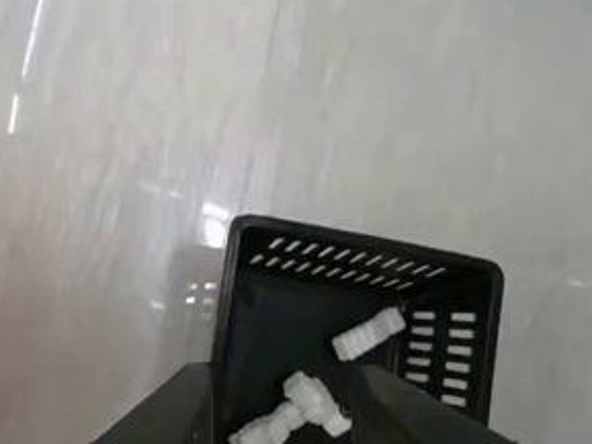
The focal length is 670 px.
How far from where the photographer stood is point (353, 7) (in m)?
0.33

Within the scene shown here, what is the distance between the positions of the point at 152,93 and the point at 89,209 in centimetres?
5.8

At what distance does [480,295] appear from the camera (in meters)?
0.27

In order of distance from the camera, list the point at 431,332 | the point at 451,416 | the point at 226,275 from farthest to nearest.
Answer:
the point at 431,332 > the point at 226,275 > the point at 451,416

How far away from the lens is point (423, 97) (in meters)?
0.33

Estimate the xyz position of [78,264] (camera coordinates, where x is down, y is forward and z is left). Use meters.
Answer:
(0.018, 0.268, 0.091)

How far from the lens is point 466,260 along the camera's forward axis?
0.27 meters

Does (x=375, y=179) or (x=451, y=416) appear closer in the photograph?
(x=451, y=416)

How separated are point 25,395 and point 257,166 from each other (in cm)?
13.9

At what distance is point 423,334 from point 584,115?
0.15m

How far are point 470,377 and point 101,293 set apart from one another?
0.504 ft

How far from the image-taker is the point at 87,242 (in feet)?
0.89

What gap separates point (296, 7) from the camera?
31.6 centimetres

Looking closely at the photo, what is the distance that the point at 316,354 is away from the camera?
29.3 cm

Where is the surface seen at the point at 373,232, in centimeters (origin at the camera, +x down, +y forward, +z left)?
(0.5, 31.5, -3.5)

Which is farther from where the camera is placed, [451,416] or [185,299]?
[185,299]

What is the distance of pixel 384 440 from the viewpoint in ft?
0.29

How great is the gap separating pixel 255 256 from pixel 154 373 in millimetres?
66

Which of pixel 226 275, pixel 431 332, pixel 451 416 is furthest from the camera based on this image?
pixel 431 332

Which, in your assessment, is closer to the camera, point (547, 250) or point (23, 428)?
point (23, 428)

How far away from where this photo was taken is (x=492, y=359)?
26.5 cm

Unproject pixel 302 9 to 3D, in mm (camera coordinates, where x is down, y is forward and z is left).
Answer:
(-98, 317, -2)

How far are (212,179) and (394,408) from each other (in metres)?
0.22
